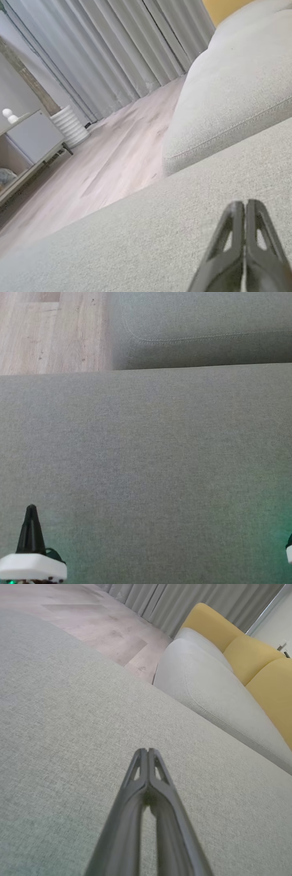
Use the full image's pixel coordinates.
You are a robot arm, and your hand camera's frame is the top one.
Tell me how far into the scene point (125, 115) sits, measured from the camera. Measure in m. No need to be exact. I'd say 3.57 m.
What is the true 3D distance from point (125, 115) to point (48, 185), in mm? I'd say 1178 mm.
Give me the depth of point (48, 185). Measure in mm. 2735 mm, roughly.
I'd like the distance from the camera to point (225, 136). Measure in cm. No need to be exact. The depth is 59 cm.
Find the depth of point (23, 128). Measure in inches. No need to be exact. Approximately 116 in.
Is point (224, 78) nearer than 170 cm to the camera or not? Yes.
